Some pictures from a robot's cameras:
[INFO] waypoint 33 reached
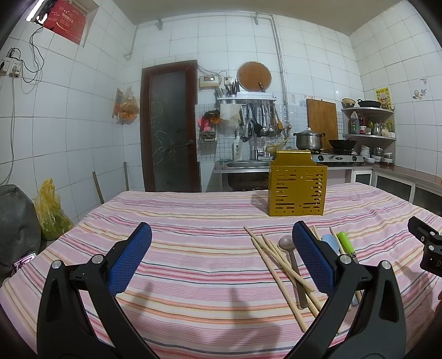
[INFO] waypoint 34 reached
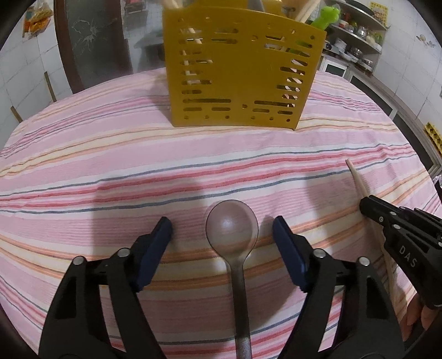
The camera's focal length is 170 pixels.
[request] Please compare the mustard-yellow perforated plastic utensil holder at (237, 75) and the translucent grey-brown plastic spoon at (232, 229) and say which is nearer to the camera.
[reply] The translucent grey-brown plastic spoon.
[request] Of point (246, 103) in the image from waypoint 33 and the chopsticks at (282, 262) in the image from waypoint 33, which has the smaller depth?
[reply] The chopsticks at (282, 262) in the image from waypoint 33.
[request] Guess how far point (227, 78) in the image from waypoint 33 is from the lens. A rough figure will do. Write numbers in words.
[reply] One hundred fifty-six centimetres.
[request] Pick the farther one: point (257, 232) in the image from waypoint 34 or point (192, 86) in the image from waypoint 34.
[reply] Point (192, 86) in the image from waypoint 34.
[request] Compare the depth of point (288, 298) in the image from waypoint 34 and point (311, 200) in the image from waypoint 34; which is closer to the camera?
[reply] Point (288, 298) in the image from waypoint 34.
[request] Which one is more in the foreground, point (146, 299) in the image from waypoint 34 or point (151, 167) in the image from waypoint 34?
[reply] Point (146, 299) in the image from waypoint 34.
